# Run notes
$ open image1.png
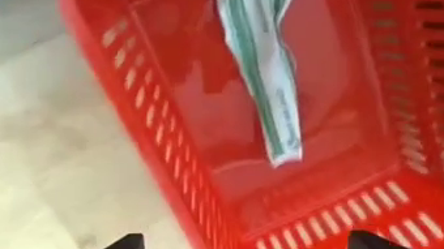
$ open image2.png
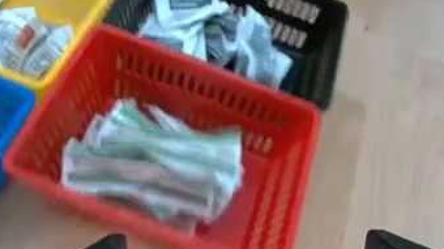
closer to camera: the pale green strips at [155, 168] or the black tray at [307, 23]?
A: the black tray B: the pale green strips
B
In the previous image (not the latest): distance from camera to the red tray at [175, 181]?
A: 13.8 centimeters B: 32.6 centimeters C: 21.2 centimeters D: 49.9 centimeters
A
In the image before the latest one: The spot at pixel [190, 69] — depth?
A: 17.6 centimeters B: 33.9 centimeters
A
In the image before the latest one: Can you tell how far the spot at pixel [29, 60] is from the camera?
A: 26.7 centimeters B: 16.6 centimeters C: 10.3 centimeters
B
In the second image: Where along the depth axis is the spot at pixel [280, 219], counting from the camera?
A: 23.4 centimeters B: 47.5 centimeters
A
